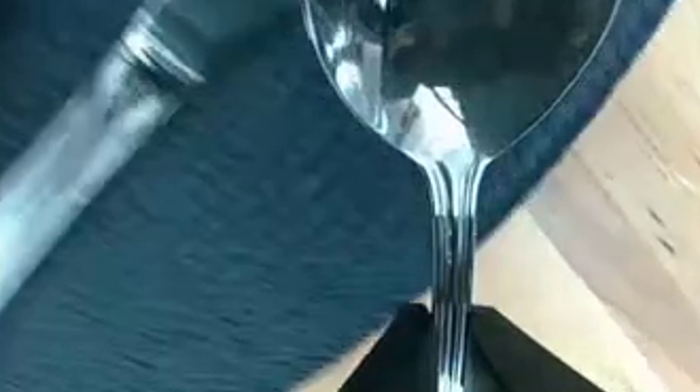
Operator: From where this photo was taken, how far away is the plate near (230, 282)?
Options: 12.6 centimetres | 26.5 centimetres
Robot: 12.6 centimetres
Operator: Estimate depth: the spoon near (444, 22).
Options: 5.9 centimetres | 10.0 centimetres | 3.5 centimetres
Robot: 10.0 centimetres
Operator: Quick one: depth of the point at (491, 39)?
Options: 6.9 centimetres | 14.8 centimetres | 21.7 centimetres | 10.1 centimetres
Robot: 10.1 centimetres
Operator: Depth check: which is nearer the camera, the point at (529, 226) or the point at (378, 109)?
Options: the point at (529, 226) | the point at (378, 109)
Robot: the point at (378, 109)
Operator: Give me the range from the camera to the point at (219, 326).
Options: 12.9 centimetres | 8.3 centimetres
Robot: 12.9 centimetres
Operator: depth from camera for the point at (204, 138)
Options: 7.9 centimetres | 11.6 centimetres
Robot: 11.6 centimetres
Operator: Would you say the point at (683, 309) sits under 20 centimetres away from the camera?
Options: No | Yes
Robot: Yes
